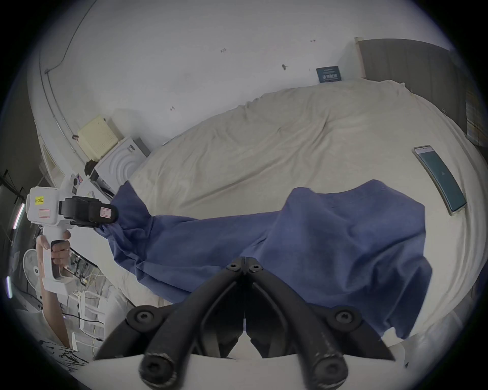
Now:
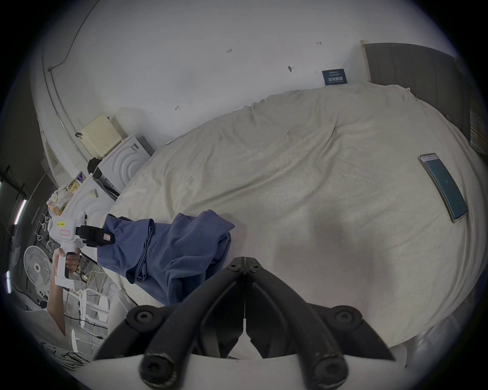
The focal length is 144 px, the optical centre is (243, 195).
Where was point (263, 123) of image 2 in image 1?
[255, 121]
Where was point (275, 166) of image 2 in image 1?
[265, 162]
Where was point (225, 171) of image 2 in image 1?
[216, 169]
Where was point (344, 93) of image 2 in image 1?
[337, 90]
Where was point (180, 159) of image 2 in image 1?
[174, 158]
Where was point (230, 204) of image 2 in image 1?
[220, 201]
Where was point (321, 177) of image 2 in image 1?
[310, 172]
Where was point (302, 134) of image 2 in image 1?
[293, 130]
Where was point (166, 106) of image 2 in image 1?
[162, 107]
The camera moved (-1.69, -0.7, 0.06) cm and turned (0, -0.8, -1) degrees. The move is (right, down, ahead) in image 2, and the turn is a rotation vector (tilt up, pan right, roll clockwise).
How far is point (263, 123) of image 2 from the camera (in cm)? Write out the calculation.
Match in image 1: (255, 121)
Lens distortion: too large to triangulate
Estimated depth ≈ 50.2 cm
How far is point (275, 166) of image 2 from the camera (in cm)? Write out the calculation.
Match in image 1: (265, 162)
Lens distortion: small
With the camera's turn undone = (265, 162) rotated by (0, 0.8, 1) degrees = (268, 162)
Disparity in x = 268 - 275 = -7 px, too small to triangulate
Estimated depth ≈ 30.4 cm
